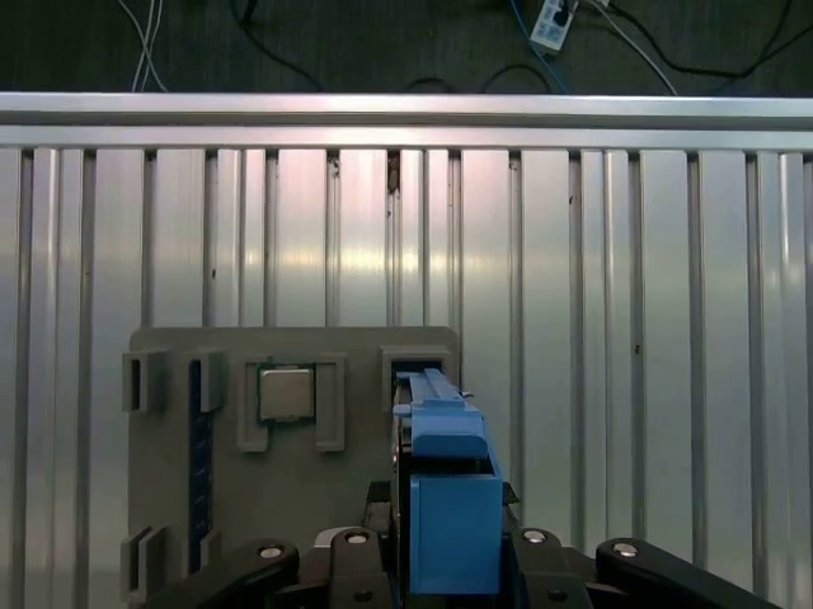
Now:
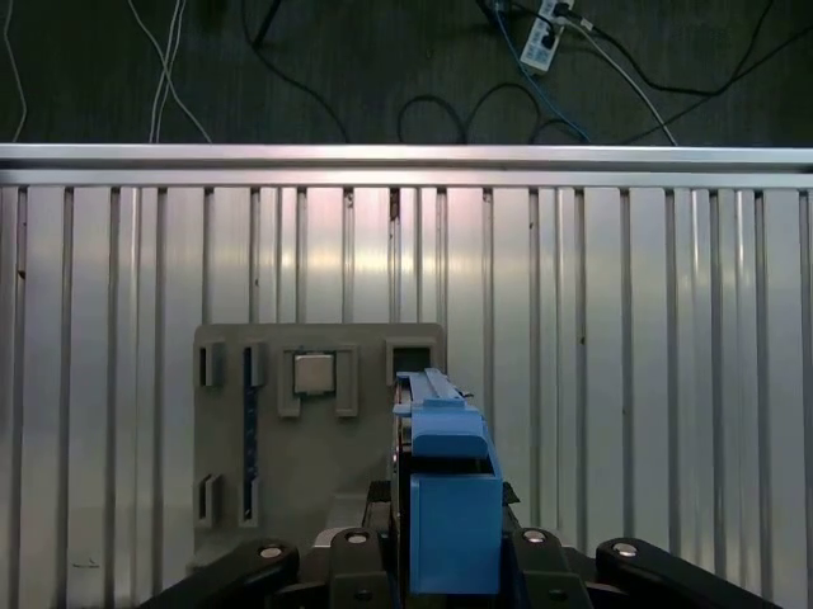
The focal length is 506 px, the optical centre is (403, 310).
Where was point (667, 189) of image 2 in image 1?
[748, 153]
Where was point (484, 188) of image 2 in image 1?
[510, 151]
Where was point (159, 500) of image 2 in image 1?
[84, 561]
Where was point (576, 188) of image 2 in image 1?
[629, 151]
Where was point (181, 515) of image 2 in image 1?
[111, 581]
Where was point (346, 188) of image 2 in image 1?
[330, 150]
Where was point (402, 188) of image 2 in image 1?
[403, 150]
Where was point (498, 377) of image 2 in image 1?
[529, 398]
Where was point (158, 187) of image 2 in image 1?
[84, 148]
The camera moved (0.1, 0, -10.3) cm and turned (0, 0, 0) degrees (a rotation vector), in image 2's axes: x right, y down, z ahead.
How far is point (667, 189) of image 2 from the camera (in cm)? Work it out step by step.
In image 1: (748, 153)
Lens distortion: small
Without the rotation = (748, 153) rotated by (0, 0, 0) degrees = (748, 153)
Parallax in x = 748 − 667 = 81 px
Pixels from centre = 748 − 403 = 345 px
Depth = (focal length × move right − pixels from centre × move ahead) / parallax = (506 × 0.1 − 345 × (-10.3)) / 81 = (50.6 − (-3553.5)) / 81 = 3604.1 / 81 = 44.5 cm
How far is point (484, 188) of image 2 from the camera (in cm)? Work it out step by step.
In image 1: (510, 151)
Lens distortion: small
Without the rotation = (510, 151) rotated by (0, 0, 0) degrees = (510, 151)
Parallax in y = 151 − 188 = -37 px
Pixels from centre = 151 − 310 = -159 px
Depth = (focal length × move down − pixels from centre × move ahead) / parallax = (506 × 0 − (-159) × (-10.3)) / (-37) = (0 − 1637.7) / (-37) = -1637.7 / (-37) = 44.3 cm
